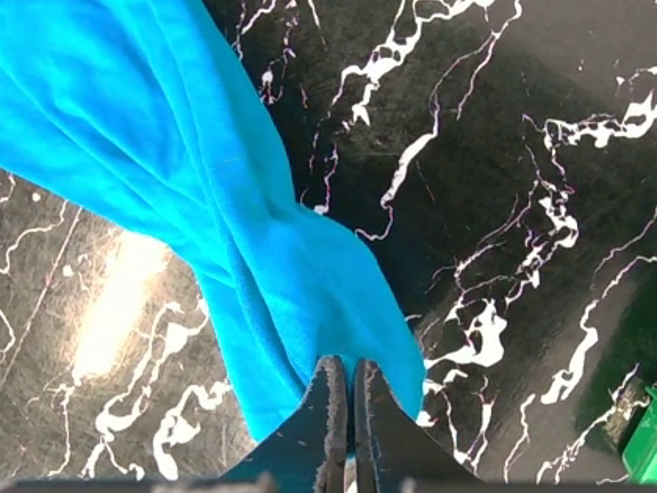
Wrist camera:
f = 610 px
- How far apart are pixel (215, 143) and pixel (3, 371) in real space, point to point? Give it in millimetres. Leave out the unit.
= 221
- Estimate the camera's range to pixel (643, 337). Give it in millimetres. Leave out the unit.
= 339
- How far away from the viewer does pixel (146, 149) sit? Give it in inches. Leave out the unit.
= 13.9
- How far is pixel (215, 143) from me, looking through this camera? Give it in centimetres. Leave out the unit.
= 32.7
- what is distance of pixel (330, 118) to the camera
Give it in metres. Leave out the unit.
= 0.356
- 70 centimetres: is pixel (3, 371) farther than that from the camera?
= Nope
